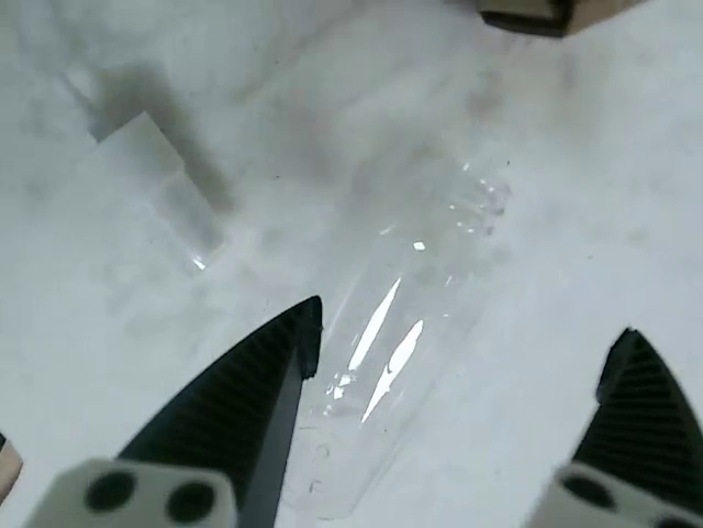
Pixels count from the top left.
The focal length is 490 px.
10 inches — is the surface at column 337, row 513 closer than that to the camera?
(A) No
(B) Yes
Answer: B
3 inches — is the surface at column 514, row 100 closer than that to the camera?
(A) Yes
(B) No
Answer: B
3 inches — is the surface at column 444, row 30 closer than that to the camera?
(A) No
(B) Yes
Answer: A
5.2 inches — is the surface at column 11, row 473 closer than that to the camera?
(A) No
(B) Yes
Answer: A
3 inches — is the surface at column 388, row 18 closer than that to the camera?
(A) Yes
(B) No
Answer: B
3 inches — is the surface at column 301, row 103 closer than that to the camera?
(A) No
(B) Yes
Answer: A
